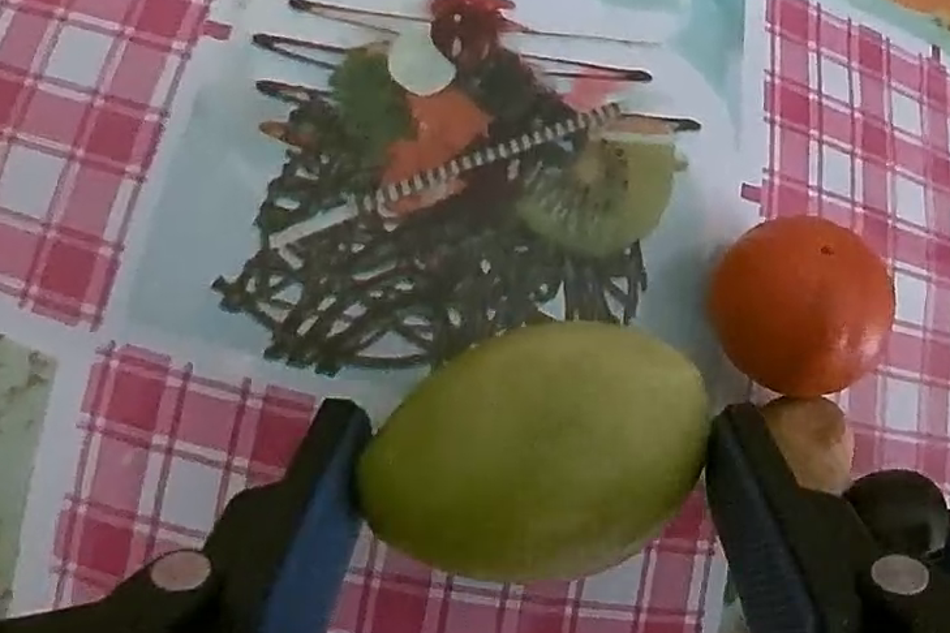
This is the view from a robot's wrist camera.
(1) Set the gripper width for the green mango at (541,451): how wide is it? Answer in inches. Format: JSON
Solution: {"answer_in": 1.9}
